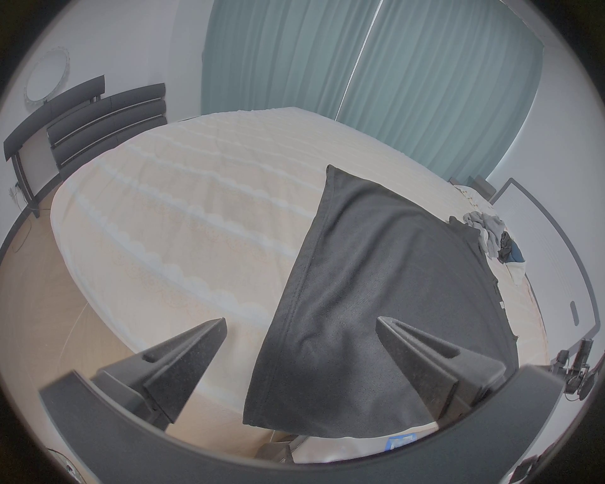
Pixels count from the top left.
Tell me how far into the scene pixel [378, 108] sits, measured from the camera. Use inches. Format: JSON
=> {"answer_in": 42.5}
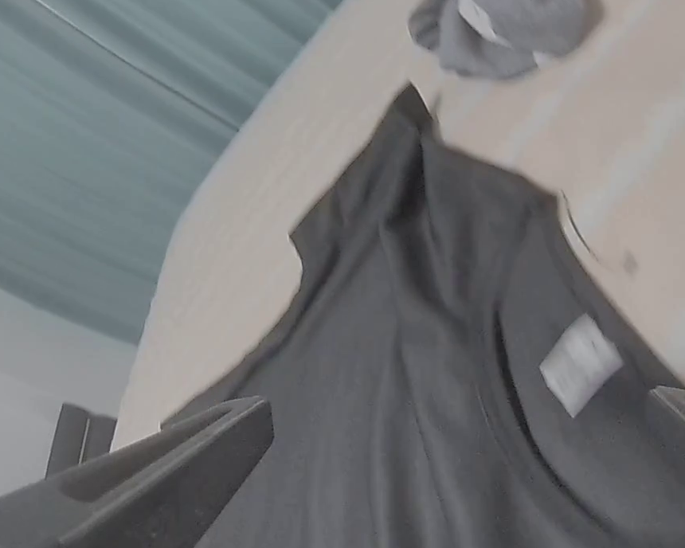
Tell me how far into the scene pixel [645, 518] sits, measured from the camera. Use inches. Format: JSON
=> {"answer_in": 4.2}
